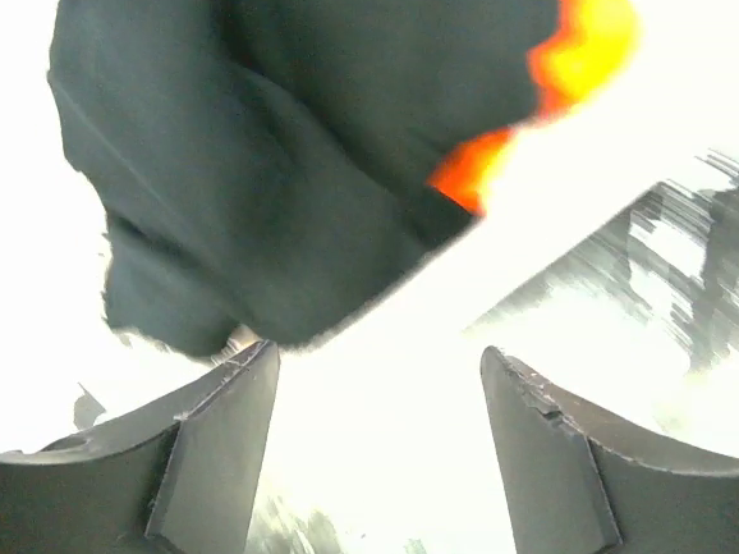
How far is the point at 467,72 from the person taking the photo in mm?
186

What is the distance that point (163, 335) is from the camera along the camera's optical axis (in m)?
0.238

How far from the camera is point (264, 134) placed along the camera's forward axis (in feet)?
0.616

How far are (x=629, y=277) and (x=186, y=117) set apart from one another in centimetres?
22.2

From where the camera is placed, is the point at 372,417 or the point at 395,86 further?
the point at 372,417

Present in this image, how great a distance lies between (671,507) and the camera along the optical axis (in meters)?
0.052

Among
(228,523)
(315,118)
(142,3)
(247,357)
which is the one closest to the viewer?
(228,523)

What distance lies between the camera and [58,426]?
33.8 cm

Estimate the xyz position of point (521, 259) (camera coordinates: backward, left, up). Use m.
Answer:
(-0.185, -0.057, 0.007)

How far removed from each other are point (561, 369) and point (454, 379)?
0.059m

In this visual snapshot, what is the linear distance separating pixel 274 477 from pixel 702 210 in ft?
0.937

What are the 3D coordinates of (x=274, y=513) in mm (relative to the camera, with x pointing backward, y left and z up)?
(-313, 60, -150)

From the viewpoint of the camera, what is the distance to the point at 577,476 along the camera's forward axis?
7.8 centimetres

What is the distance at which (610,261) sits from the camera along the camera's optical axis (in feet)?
0.841

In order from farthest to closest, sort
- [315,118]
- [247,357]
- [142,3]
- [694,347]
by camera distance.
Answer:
[694,347], [315,118], [142,3], [247,357]

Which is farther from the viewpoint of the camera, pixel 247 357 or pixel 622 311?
pixel 622 311

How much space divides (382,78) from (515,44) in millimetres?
51

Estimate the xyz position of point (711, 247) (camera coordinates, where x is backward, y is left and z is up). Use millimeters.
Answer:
(-245, -174, 15)

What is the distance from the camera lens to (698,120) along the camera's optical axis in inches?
6.58

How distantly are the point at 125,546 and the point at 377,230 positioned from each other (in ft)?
0.503

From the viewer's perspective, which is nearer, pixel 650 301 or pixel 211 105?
pixel 211 105

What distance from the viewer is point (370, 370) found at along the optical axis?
0.669ft

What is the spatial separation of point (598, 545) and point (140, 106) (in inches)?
7.32
